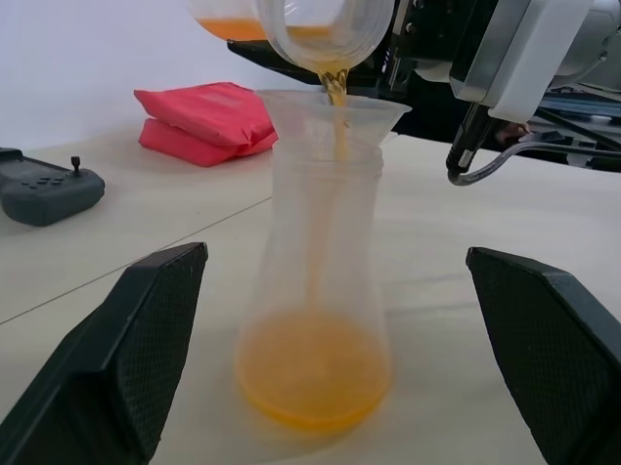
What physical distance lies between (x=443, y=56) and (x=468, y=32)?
1.2cm

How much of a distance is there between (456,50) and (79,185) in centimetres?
38.2

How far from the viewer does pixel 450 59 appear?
14.5 cm

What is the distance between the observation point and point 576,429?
62mm

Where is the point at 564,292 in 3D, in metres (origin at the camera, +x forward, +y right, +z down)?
(0.069, 0.046, 0.011)

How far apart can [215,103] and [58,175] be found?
0.916 ft

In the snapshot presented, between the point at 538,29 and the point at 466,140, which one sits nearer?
the point at 538,29

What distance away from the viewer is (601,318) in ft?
0.208

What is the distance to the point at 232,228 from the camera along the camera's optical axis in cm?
38.7

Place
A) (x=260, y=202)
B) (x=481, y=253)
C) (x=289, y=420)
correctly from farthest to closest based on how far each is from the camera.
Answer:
(x=260, y=202) > (x=289, y=420) > (x=481, y=253)

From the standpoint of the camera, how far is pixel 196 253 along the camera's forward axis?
93mm

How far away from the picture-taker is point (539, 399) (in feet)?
0.232

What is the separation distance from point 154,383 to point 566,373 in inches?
2.78

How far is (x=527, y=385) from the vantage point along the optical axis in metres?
0.074

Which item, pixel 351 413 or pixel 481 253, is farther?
pixel 351 413

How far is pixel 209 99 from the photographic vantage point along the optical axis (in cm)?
62.7

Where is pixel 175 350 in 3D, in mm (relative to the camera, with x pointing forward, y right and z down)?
(77, -27, 24)

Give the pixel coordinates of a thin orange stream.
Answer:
(335,95)
